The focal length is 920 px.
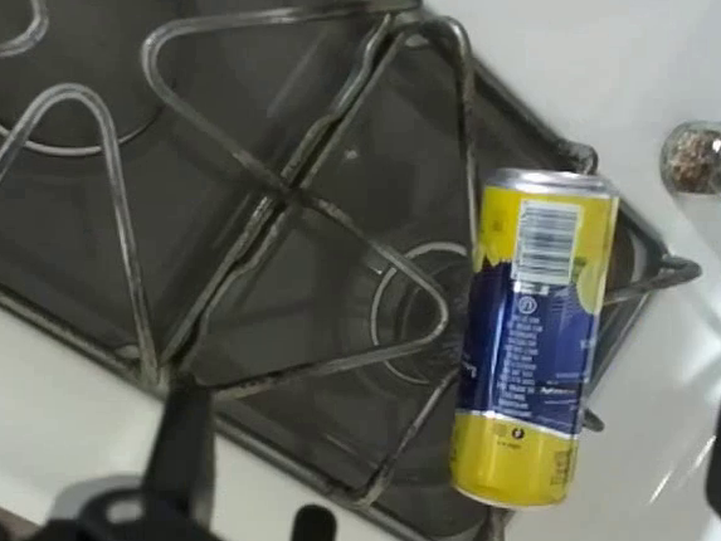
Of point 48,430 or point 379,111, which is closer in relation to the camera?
point 48,430

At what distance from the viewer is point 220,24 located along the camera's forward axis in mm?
413

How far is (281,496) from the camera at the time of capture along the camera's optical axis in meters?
0.46

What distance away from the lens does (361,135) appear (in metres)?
0.45

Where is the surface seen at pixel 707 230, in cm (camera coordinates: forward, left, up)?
(55.0, -19.8, 2.2)

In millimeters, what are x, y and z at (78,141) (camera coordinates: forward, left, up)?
(390, 121, 55)

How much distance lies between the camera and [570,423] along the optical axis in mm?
405

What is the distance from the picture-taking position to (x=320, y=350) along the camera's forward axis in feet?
1.52

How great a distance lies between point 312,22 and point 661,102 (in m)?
0.20

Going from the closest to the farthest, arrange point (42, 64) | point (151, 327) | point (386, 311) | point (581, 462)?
point (42, 64) < point (151, 327) < point (386, 311) < point (581, 462)

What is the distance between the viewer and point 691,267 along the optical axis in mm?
522

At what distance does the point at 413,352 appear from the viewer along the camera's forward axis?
1.581 feet

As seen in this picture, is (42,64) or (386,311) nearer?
(42,64)

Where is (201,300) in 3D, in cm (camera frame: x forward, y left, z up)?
(41.4, 7.2, -1.4)

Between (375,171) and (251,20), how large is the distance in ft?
0.31

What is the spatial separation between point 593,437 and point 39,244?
329mm

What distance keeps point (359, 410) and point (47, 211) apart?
186 mm

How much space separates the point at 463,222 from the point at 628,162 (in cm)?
10.2

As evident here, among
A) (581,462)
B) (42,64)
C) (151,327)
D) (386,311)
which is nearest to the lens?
(42,64)

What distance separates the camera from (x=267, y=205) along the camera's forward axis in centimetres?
42.2

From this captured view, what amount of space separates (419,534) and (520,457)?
11.6 centimetres

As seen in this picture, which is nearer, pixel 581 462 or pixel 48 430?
pixel 48 430

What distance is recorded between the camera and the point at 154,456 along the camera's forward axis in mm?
128
